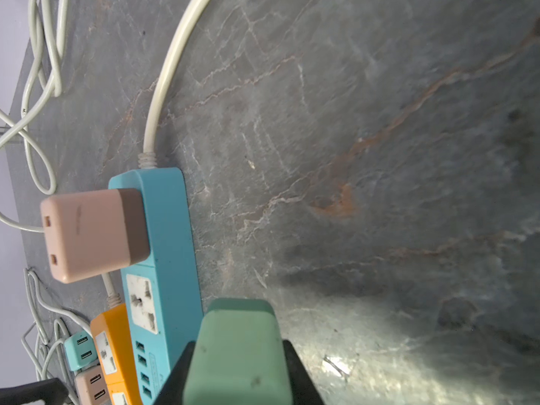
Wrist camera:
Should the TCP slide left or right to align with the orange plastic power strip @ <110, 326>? Going by the photo, left.
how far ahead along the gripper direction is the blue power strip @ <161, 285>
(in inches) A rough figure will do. The blue power strip @ <161, 285>: 2 in.
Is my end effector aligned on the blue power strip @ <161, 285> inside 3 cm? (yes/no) No.
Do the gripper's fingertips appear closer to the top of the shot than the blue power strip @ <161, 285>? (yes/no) No.
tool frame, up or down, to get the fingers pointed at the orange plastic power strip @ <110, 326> Go down.
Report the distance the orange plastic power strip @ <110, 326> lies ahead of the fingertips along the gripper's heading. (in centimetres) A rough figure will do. 9 cm along the approach axis.
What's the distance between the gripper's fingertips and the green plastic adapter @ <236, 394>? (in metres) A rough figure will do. I'd put it at 0.04 m.
